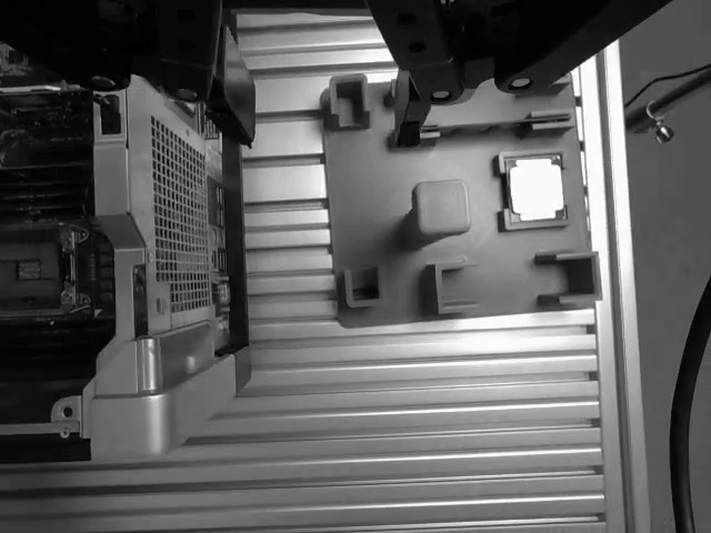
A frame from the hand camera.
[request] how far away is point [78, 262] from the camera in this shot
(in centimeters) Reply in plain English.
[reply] The estimated depth of point [78, 262] from the camera is 36.2 cm.
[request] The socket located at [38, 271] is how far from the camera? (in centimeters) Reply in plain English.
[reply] Looking through the camera, the socket located at [38, 271] is about 36.0 cm away.
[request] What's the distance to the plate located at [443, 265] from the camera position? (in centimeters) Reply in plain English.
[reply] The plate located at [443, 265] has a depth from the camera of 33.1 cm.
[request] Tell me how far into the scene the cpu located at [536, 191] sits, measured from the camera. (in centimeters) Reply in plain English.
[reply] The cpu located at [536, 191] is at a depth of 35.8 cm.
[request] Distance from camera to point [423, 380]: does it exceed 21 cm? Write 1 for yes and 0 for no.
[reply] 1
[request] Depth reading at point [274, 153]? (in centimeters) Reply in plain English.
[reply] Measured from the camera, point [274, 153] is 38.1 cm away.
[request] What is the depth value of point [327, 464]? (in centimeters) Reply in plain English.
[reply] From the viewpoint of this photo, point [327, 464] is 37.4 cm away.
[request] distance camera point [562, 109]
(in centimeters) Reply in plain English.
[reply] Looking through the camera, point [562, 109] is about 35.1 cm away.
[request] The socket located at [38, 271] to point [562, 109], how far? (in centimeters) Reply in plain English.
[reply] The segment joining the socket located at [38, 271] and point [562, 109] has a length of 45.2 cm.
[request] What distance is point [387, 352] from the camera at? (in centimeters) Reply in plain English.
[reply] From the viewpoint of this photo, point [387, 352] is 37.4 cm away.
